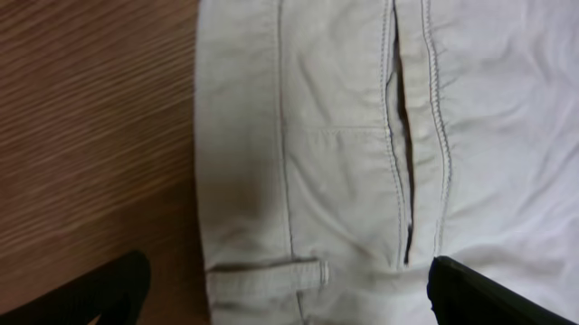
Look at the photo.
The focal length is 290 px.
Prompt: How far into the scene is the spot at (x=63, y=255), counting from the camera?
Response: Around 170 mm.

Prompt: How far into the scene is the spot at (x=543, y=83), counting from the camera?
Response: Around 191 mm.

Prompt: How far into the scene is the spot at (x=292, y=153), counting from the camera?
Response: Around 179 mm.

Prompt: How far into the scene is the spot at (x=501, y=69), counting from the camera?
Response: Around 188 mm.

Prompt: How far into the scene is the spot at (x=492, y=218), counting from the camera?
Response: Around 192 mm.

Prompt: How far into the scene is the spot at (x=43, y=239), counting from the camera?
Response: Around 169 mm.

